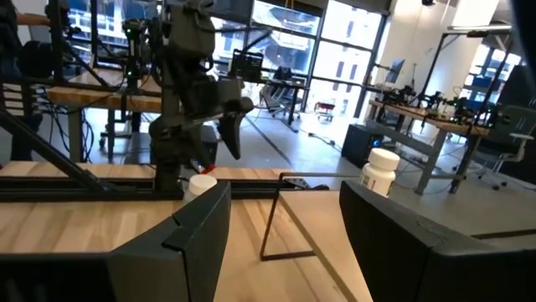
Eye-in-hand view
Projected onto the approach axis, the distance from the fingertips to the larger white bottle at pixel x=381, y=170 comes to 10.7in.
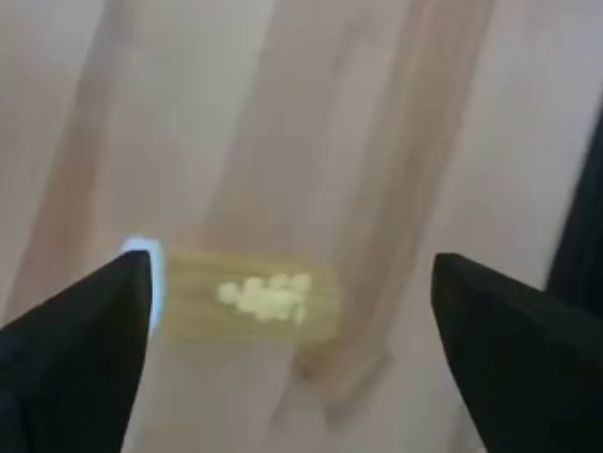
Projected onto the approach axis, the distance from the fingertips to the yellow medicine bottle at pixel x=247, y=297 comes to 2.2in.
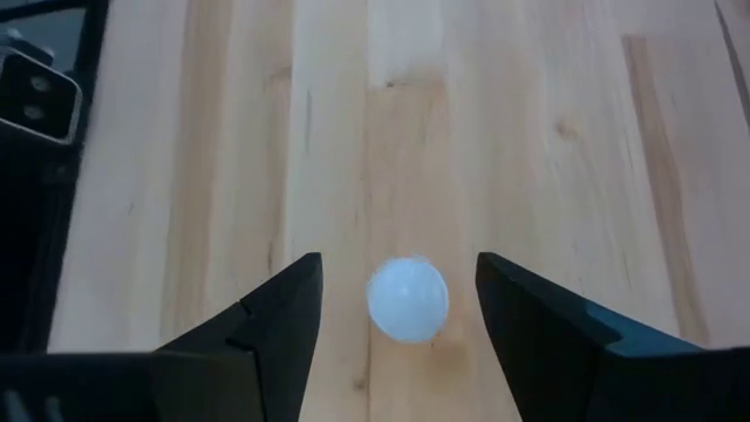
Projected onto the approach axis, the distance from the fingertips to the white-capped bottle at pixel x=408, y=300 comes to 0.3in.
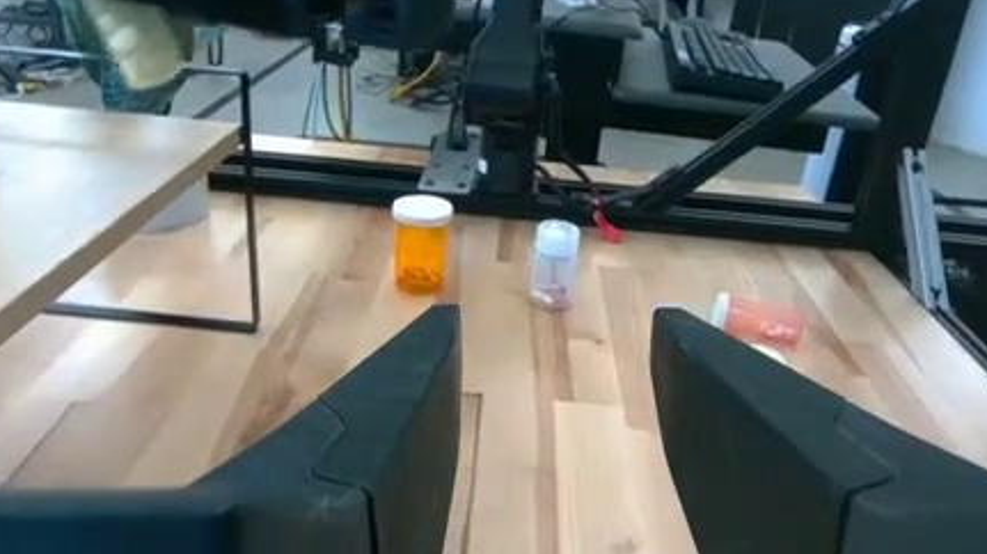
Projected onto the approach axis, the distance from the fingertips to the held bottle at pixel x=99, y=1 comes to 7.3in.
